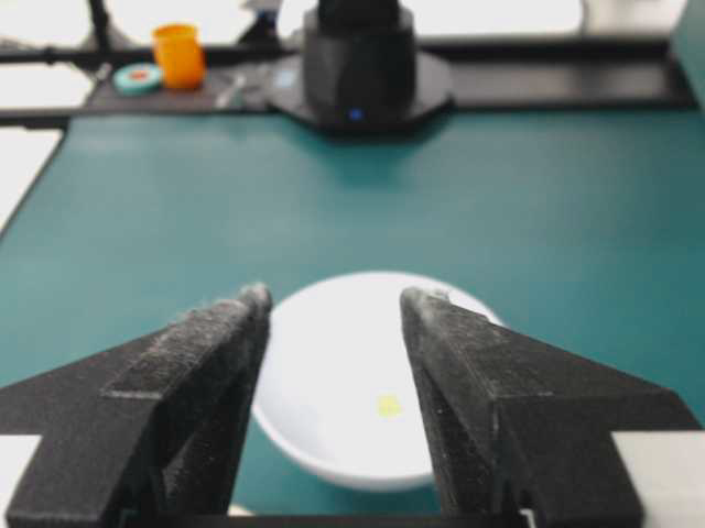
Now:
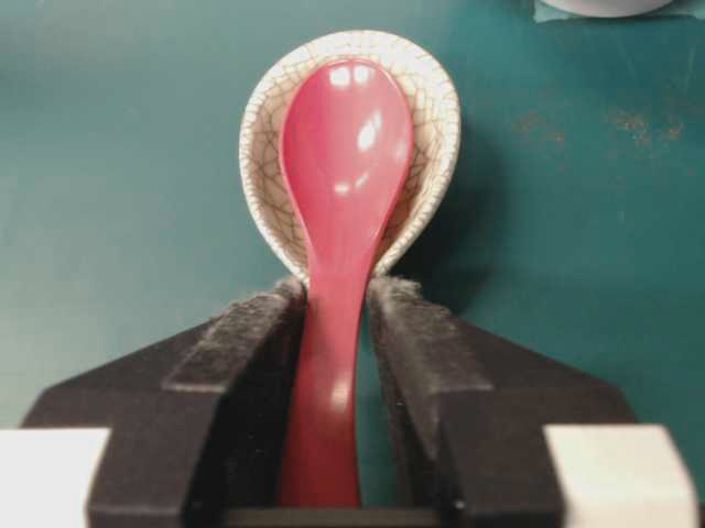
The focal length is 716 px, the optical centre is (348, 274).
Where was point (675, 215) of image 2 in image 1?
out of view
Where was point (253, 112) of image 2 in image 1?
out of view
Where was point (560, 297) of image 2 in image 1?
out of view
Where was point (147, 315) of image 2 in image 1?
out of view
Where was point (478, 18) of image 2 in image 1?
[299, 476]
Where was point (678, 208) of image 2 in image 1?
out of view
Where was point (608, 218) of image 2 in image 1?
out of view
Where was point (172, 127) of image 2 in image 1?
out of view
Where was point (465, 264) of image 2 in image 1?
out of view
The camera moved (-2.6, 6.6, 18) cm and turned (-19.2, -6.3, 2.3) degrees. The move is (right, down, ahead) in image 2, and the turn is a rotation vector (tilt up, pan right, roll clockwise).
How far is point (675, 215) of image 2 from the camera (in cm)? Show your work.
Match in image 1: out of view, so can't triangulate
Depth ≈ 20.8 cm
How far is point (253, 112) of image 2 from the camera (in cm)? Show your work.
Match in image 1: out of view, so can't triangulate
Depth ≈ 21.2 cm
